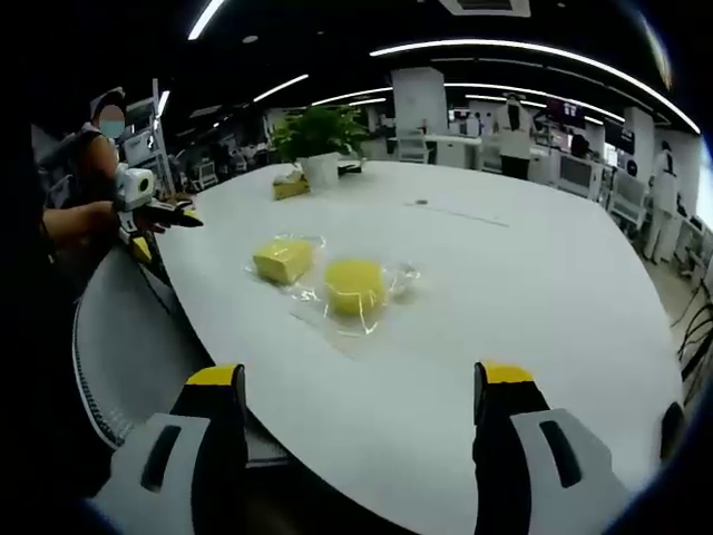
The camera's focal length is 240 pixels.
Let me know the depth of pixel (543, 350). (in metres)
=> Close to 0.198 m.
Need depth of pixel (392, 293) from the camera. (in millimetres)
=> About 321 mm from the camera.
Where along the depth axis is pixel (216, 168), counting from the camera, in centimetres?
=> Roughly 447.2 cm from the viewpoint.
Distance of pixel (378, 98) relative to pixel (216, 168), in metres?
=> approx 4.139 m
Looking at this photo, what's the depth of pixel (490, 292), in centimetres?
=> 29.6 cm.
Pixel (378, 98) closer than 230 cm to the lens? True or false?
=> false
